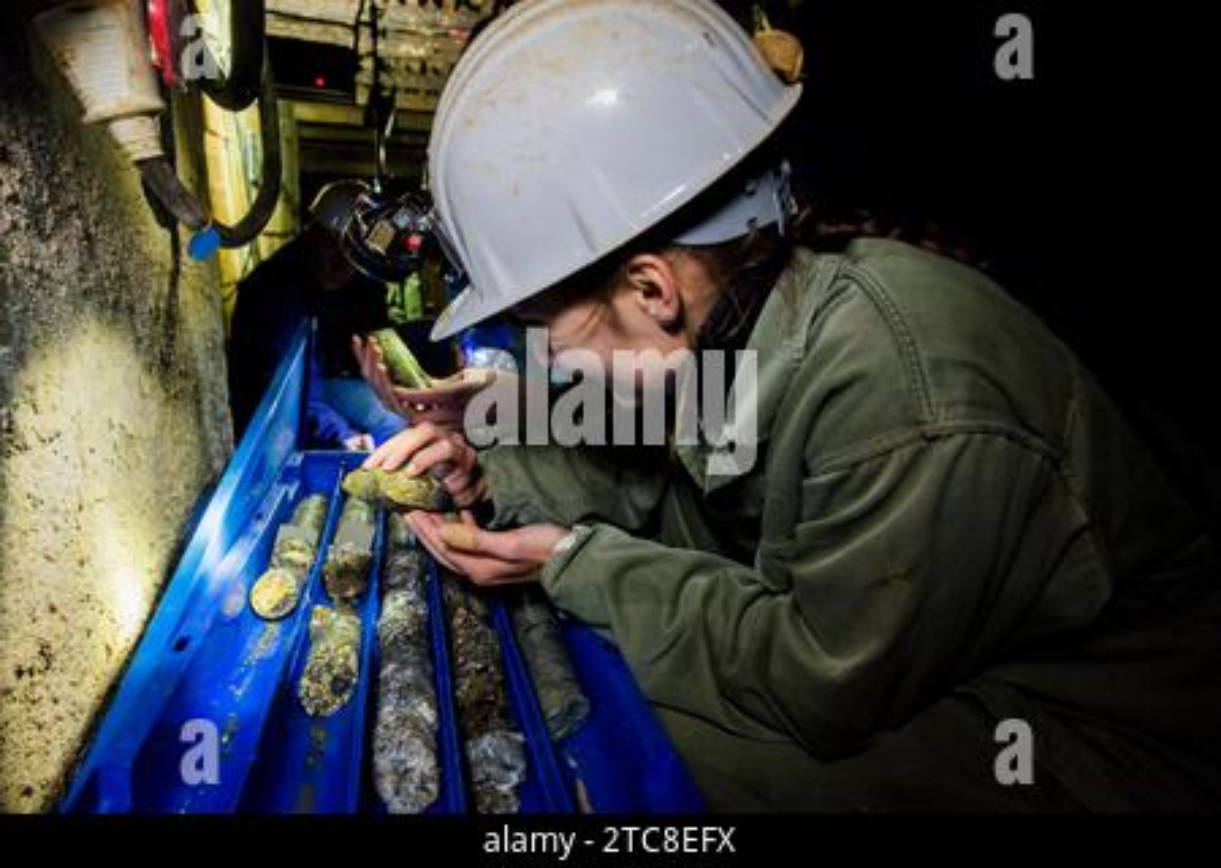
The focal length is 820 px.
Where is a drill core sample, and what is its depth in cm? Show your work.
Pixel: (484, 706)
Edge pixels: (454, 581), (506, 812)
Size in pixels = √((506 − 454)² + (812 − 581)²) = 237 px
Real size ≈ 19.6 cm
Depth = focal length × real size / size in pixels = 820 × 19.6 / 237 = 67.8 cm
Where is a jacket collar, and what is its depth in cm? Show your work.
Pixel: (763, 375)
Edge pixels: (706, 492), (820, 256)
Size in pixels = √((820 − 706)² + (492 − 256)²) = 262 px
Real size ≈ 20.1 cm
Depth = focal length × real size / size in pixels = 820 × 20.1 / 262 = 62.9 cm
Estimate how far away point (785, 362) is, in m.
0.611
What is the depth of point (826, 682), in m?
0.543
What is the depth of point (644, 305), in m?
0.640
